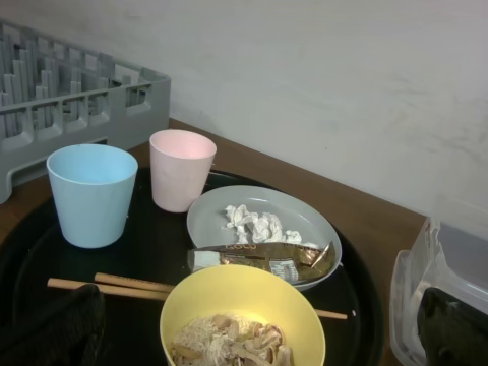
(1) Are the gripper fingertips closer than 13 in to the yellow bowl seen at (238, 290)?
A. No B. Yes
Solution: B
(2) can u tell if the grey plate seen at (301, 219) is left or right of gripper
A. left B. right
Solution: B
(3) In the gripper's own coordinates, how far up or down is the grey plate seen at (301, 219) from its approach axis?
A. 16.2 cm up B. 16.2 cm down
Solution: B
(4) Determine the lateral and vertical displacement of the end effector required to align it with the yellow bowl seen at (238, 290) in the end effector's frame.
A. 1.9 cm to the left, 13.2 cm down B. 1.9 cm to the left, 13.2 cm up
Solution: A
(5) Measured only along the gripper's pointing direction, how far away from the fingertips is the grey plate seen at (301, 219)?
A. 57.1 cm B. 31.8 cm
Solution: B
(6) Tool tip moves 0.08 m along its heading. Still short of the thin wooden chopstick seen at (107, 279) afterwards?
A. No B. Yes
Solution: B
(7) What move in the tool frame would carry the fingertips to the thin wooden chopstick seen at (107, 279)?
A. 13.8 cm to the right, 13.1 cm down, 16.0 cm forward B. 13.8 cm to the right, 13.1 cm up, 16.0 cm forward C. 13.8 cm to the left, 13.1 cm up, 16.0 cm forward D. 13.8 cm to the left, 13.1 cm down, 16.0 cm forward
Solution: D
